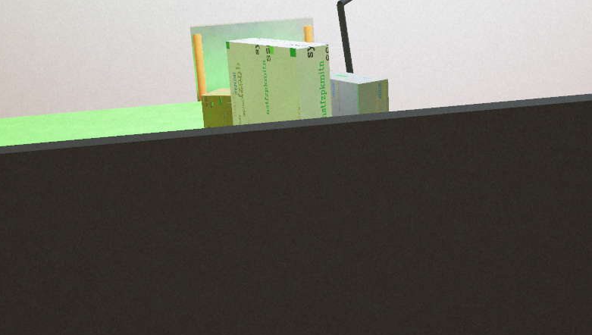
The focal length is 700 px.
Give me the direct distance from the spot at [235, 36] to the spot at [497, 130]. I need it in centimeters. Use a full sentence. -> distance from the spot at [235, 36] to the spot at [497, 130] is roughly 201.9 cm
Tell me which of the spot at [380, 102] and the spot at [497, 130] sits nearer to the lens. Use a full sentence. -> Between the spot at [380, 102] and the spot at [497, 130], the one that comes first in depth is the spot at [497, 130].
From this vantage point, how far off is the spot at [237, 119]? I need it in centimeters. Use a full sentence. -> The distance from the camera to the spot at [237, 119] is 115.4 cm.
What distance separates the spot at [396, 142] from the camera? I need it in centimeters. Use a full sentence. -> The distance from the camera to the spot at [396, 142] is 41.4 cm.
Measure the spot at [237, 119] to the spot at [504, 296], straight line. I need it in centimeters. Use a full sentence. -> The 3D distance between the spot at [237, 119] and the spot at [504, 296] comes to 75.8 cm.
Which one is farther, camera-wise: the spot at [504, 296] or the spot at [235, 36]? Use a full sentence. -> Comparing how far the spot at [504, 296] and the spot at [235, 36] are from the camera, the farther is the spot at [235, 36].
What depth would a depth sensor at the camera report for the spot at [289, 76]? I need it in centimeters. Use a full sentence. -> In this image, the depth of the spot at [289, 76] is roughly 99.1 cm.
how far apart the spot at [289, 76] and the spot at [380, 102]
I need it in centimeters. Reply in plain English. -> Straight-line distance, the spot at [289, 76] to the spot at [380, 102]: 16.4 cm.
